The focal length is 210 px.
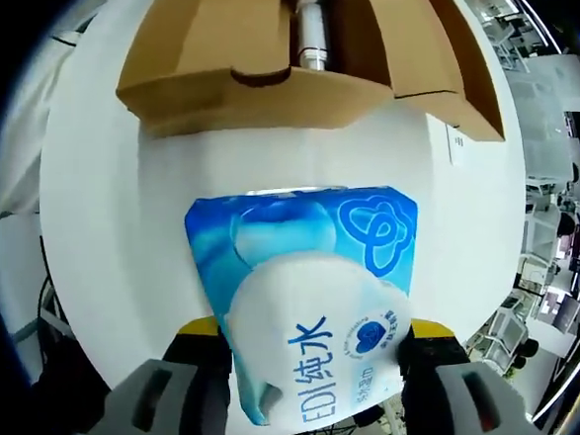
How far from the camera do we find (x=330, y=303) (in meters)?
0.059

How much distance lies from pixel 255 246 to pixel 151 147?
158 mm

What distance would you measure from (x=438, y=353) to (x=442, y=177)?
253 millimetres

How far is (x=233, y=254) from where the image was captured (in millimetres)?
62

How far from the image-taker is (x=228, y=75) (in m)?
0.079

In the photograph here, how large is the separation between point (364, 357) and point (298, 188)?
5.71 inches

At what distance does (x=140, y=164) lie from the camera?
5.80 inches

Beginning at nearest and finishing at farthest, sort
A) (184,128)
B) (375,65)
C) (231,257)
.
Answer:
(231,257), (375,65), (184,128)

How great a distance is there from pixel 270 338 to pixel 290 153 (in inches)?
6.04

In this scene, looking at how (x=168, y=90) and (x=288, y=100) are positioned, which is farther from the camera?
(x=288, y=100)

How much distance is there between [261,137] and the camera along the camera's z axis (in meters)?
0.171

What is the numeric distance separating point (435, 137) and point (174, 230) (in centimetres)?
32.2

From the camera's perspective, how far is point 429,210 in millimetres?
224

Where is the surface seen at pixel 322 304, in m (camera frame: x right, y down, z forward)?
(0.010, 0.026, 0.059)

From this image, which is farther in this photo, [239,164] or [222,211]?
[239,164]

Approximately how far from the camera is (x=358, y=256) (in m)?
0.069

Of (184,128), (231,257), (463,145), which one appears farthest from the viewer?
(463,145)

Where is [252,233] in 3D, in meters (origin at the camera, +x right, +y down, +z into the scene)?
(-0.012, 0.005, 0.066)

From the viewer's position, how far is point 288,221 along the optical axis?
0.225ft

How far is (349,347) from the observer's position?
2.33 inches

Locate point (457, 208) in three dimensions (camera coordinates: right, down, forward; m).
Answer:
(0.253, -0.018, 0.241)

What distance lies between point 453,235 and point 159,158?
379 millimetres

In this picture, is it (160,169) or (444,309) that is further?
(444,309)
